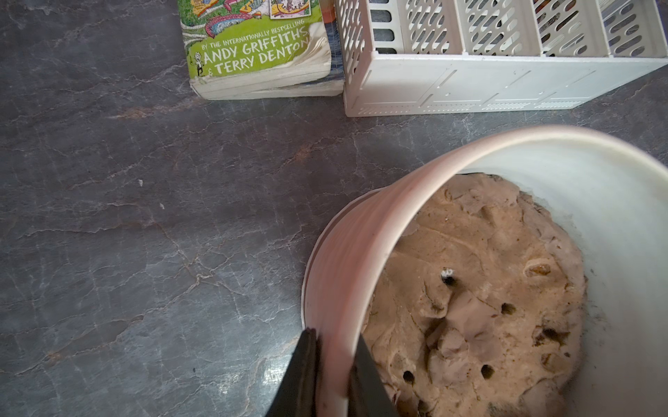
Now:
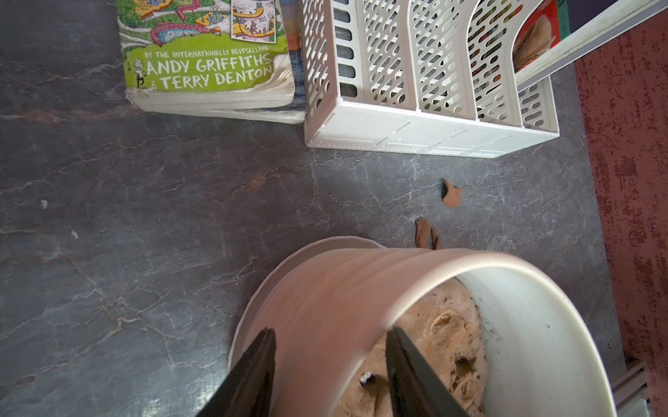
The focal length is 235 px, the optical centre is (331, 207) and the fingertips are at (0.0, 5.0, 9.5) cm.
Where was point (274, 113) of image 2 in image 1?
[314, 87]
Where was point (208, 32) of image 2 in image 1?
[251, 17]
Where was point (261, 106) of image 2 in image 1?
[302, 81]
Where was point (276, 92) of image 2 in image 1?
[313, 62]
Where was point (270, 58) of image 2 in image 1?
[306, 30]
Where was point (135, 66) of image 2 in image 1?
[195, 59]
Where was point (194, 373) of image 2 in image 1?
[258, 325]
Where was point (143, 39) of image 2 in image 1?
[199, 34]
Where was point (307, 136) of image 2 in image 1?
[347, 105]
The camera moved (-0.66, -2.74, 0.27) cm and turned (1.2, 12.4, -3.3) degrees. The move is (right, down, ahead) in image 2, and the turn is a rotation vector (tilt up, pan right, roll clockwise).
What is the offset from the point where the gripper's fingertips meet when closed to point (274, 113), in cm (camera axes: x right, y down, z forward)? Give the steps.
Match in image 1: (314, 87)
Lens distortion: small
Corrected for the turn = (314, 87) rotated by (-1.2, -12.4, 3.3) degrees = (269, 87)
Disparity in y = 87 - 113 = -26 px
Pixels from centre = 87 - 207 = -120 px
Depth = (focal length * move down - pixels from centre * move ahead) / disparity = (235 * (-2.74) - (-120) * 0.27) / (-26) = (-643.9 - (-32.4)) / (-26) = -611.5 / (-26) = 23.5 cm
Right of the camera: about -5.7 cm
Down from the camera: about -8.8 cm
From the fingertips = (right, down, depth) - fingertips = (-5.7, -8.8, 23.5) - (0.0, 5.0, 9.5) = (-5.7, -13.8, 14.0) cm
If I closed now, would that point be between the fingertips? no
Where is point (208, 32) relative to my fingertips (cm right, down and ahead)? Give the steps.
Match in image 1: (251, 17)
Lens distortion: small
Corrected for the turn = (251, 17) rotated by (-1.2, -12.4, 3.3) degrees = (203, 1)
Disparity in y = 1 - 32 = -31 px
Pixels from centre = 1 - 207 = -206 px
Depth = (focal length * move down - pixels from centre * move ahead) / disparity = (235 * (-2.74) - (-206) * 0.27) / (-31) = (-643.9 - (-55.62)) / (-31) = -588.28 / (-31) = 19.0 cm
Right of the camera: about -9.9 cm
Down from the camera: about -13.3 cm
From the fingertips = (right, down, depth) - fingertips = (-9.9, -13.3, 19.0) - (0.0, 5.0, 9.5) = (-9.9, -18.3, 9.5) cm
If I closed now, would that point be between the fingertips? no
